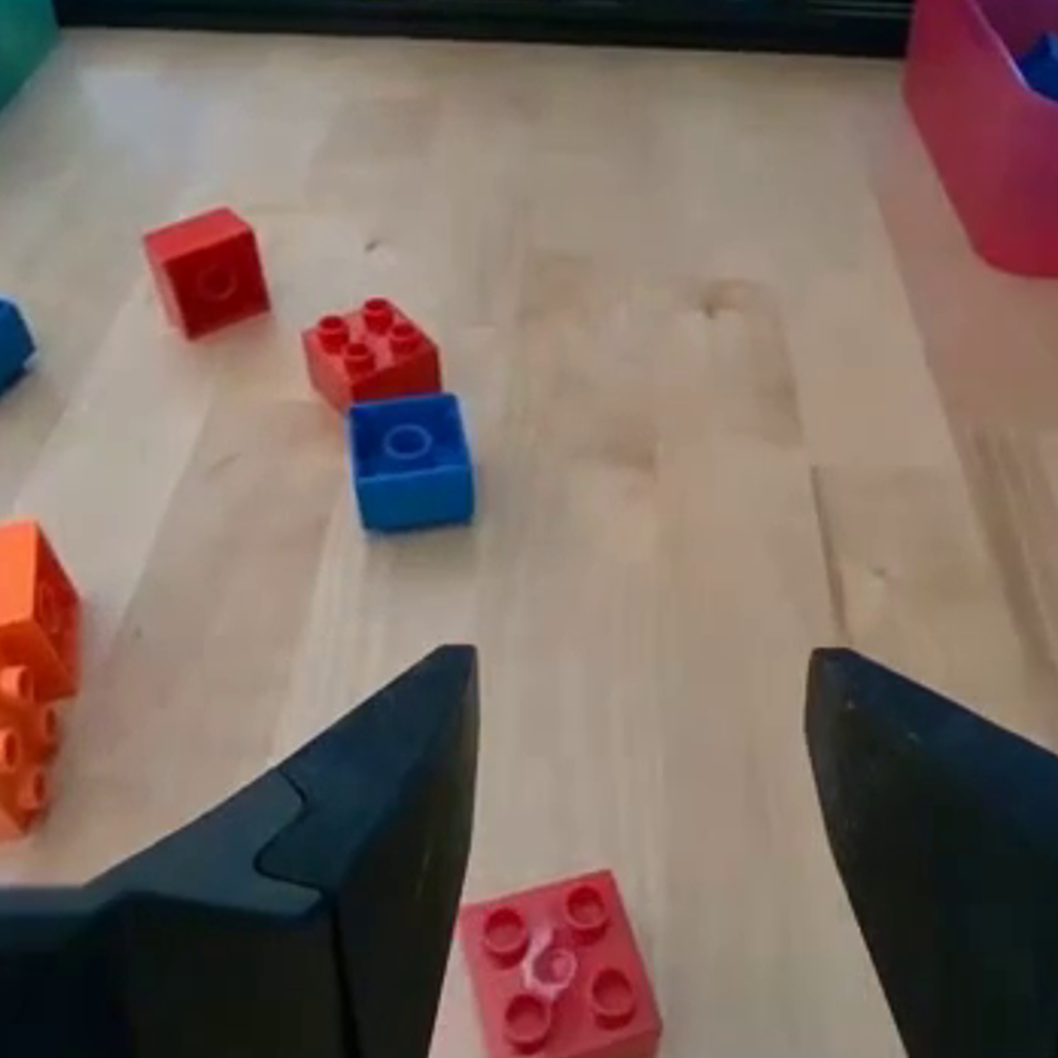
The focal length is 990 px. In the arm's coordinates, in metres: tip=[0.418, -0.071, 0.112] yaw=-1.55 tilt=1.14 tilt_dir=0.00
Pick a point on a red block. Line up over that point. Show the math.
Red block: pixel (560, 968)
Going straight down, the gripper lands at: (590, 1016)
Gap right in the image ≈ -0.005 m
Gap up in the image ≈ 0.008 m
Image right, in the arm's axes = (cos(yaw), sin(yaw)) = (cos(-1.55), sin(-1.55)) = (0.021, -1.000)
Image up, in the arm's axes = (-sin(yaw), cos(yaw)) = (1.000, 0.021)
Move = gap right · image right + gap up · image up = -0.005 · (0.021, -1.000) + 0.008 · (1.000, 0.021) = (0.008, 0.005) m
Goal = tip + move = (0.418, -0.071) + (0.008, 0.005) = (0.426, -0.066) m
Length of the move = √(0.008² + 0.005²) = 0.009 m
Lined up already (within 0.02 m)? 0.009 < 0.02, so yes
